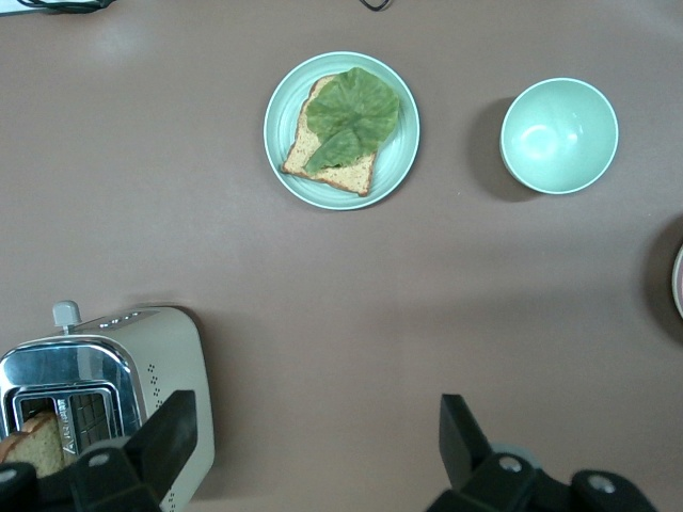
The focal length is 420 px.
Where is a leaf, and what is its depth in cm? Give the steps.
Pixel: (352, 116)
Opposite edges: (305, 170), (382, 81)
Size in the image = √((382 - 305)² + (170 - 81)²) = 118 px
True size ≈ 15.0 cm
Distance = focal length · true size / size in the image = 420 · 15.0 / 118 = 53.4 cm
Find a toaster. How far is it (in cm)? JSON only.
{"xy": [105, 372], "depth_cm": 41.1}
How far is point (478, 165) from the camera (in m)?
0.55
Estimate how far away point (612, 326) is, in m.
0.55
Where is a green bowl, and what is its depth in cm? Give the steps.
Pixel: (560, 128)
Opposite edges: (501, 136), (617, 136)
Size in the image = 617 - 501 = 116 px
True size ≈ 13.4 cm
Distance = focal length · true size / size in the image = 420 · 13.4 / 116 = 48.5 cm
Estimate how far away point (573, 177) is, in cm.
51.2
